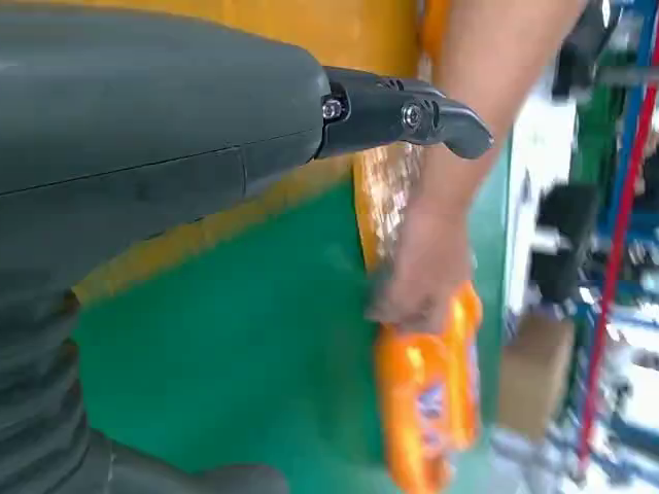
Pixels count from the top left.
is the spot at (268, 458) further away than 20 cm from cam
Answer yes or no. yes
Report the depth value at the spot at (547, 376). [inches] 34.7 in
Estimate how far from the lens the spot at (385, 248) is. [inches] 18.6 in
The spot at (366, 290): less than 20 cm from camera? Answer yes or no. no
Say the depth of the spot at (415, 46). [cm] 45.0 cm
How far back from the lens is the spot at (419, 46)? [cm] 45.4 cm
